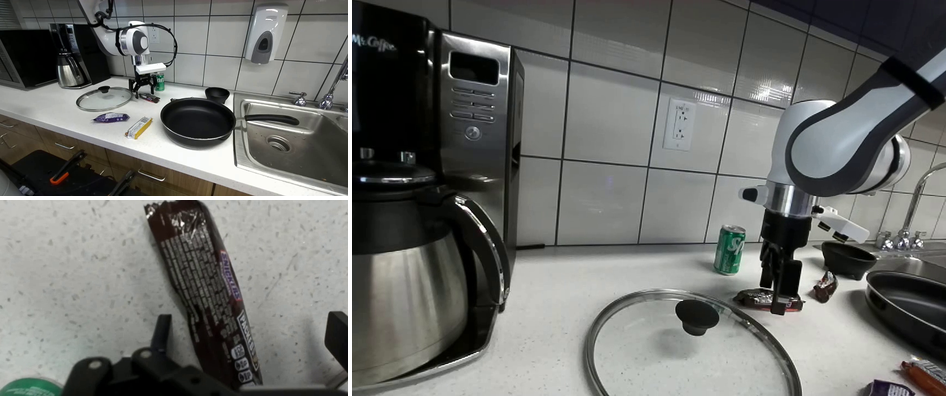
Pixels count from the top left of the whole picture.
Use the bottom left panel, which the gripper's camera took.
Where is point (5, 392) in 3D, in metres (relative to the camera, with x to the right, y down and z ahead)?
(-0.101, 0.057, 0.183)

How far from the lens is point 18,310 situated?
0.186 meters

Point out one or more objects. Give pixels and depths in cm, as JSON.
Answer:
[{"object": "bar", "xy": [197, 280], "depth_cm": 14.6}]

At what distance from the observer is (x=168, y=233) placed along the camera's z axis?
0.469 feet

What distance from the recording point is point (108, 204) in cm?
16.4

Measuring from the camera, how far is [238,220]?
0.533ft

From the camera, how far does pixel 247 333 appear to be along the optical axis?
0.534 feet

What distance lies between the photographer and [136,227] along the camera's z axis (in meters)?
0.167

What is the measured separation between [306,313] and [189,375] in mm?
118

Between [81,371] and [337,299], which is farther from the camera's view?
[337,299]

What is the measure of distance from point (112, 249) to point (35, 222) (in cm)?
4.5

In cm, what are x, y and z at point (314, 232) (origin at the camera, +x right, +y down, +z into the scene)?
(8.2, -3.8, 16.2)

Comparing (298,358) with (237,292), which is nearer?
(237,292)

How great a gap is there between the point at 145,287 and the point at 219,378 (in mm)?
70

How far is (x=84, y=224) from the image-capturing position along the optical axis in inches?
6.61

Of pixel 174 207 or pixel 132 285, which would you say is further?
pixel 132 285

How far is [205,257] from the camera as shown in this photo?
14.4cm

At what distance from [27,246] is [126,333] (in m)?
0.078
